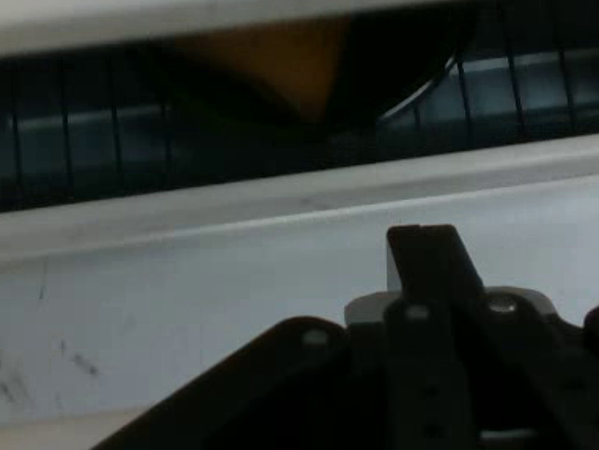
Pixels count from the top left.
> Who's closer to the camera, the point at (156,46) or the point at (47,282)? Format: JSON
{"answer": "point at (156,46)"}
> Please tell me the depth of the point at (184,126) as seen from the camera. Use mm. Format: JSON
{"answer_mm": 496}
> Is the point at (3,376) more remote from the camera than the point at (271,125)? Format: JSON
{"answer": true}
> Say whether the point at (169,361) is located less than 890 millimeters from the camera that shot this. Format: JSON
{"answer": true}
> If I'm looking through this camera, how far away is the point at (27,247) (mm)? Format: JSON
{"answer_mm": 451}
> The point at (47,282) to the point at (27,247), how far (mm)? Format: JSON
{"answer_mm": 53}
